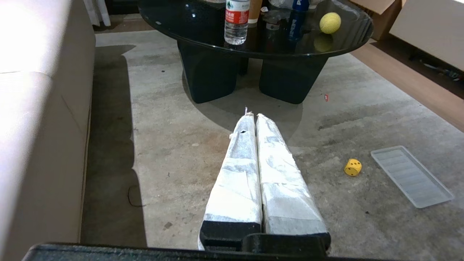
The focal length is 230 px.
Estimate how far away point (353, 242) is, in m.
0.73
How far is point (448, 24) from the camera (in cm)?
141.7
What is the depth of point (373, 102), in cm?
127.2
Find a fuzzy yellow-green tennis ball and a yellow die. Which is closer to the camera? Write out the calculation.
Fuzzy yellow-green tennis ball: pixel (331, 20), depth: about 74.8 cm
Yellow die: pixel (353, 167), depth: about 87.8 cm
Comparison: 74.8 < 87.8
Closer to the camera: fuzzy yellow-green tennis ball
